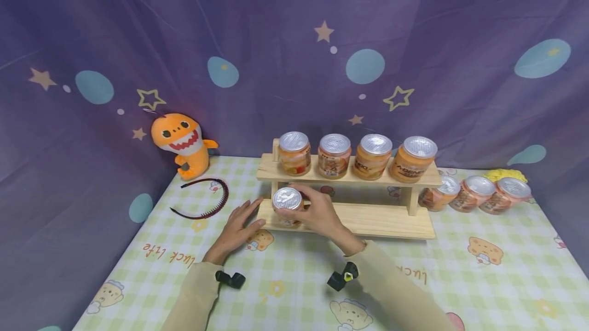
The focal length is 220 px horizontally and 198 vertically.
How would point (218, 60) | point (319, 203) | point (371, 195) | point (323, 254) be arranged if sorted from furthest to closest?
point (371, 195) → point (323, 254) → point (218, 60) → point (319, 203)

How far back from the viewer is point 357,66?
1.415ft

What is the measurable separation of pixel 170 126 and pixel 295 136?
35.4 cm

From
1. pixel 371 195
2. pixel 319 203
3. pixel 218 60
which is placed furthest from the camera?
pixel 371 195

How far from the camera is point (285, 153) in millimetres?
426

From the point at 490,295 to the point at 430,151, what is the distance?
0.344 meters

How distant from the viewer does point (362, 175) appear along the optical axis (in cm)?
45.2

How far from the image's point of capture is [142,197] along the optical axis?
573 mm

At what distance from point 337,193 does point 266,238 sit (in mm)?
226

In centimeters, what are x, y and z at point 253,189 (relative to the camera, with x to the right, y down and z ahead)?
(-13.4, 7.5, 62.4)

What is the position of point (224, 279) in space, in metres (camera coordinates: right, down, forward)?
(-0.151, 0.252, 0.438)

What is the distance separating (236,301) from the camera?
0.444 metres

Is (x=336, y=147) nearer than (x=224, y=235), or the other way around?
(x=336, y=147)

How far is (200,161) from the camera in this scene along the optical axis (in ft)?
2.126

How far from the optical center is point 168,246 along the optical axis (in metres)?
0.527

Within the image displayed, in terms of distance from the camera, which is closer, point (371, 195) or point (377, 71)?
point (377, 71)

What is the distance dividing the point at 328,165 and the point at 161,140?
1.456 feet

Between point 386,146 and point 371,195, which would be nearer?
point 386,146

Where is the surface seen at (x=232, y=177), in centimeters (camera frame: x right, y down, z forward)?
(-20.4, 4.0, 65.9)

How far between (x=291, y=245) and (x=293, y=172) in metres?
0.197

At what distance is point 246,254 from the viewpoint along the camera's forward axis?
505 mm

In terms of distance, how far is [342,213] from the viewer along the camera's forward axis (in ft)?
1.690

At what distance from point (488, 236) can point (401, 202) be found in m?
0.197
